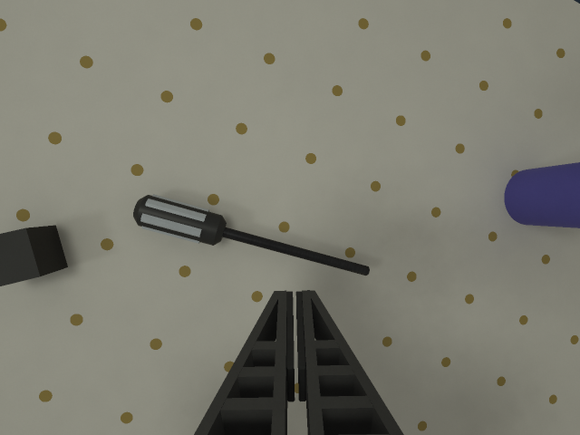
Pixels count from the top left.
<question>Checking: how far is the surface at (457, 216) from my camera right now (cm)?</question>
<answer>19 cm from the camera.</answer>
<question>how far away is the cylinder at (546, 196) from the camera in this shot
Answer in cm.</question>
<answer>Somewhere near 16 cm.</answer>
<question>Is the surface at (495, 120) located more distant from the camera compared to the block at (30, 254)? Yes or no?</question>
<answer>Yes.</answer>
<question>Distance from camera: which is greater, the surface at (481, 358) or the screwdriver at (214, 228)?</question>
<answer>The surface at (481, 358) is deeper.</answer>
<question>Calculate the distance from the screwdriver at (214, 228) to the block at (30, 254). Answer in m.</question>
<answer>approx 0.08 m</answer>
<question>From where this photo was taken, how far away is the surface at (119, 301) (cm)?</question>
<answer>The depth is 16 cm.</answer>
